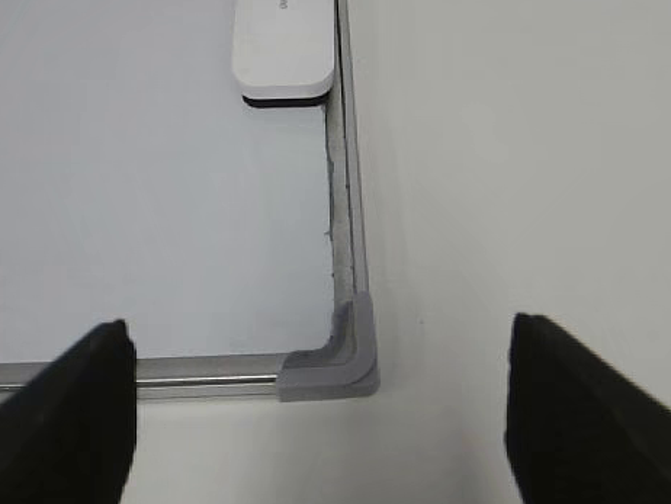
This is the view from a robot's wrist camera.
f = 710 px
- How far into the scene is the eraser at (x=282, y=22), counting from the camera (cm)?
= 43.8
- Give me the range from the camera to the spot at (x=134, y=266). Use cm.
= 36.0
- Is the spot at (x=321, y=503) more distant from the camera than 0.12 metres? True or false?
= true
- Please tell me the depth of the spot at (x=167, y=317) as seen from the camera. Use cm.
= 34.4
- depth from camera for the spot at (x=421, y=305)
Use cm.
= 35.1
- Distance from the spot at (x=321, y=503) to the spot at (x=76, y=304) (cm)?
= 15.1
